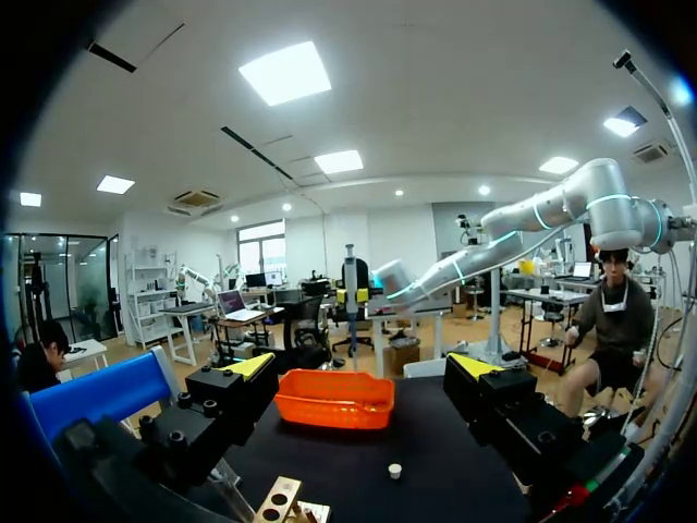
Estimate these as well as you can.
[request] Of the point at (255, 268) and the point at (547, 186), which lies nearer to the camera?
[reply] The point at (547, 186).
[request] What's the camera's distance to the point at (391, 224)?
[reply] 17.3ft.
[request] Work out whether the point at (246, 198) or the point at (484, 148) is the more distant one.
[reply] The point at (246, 198).
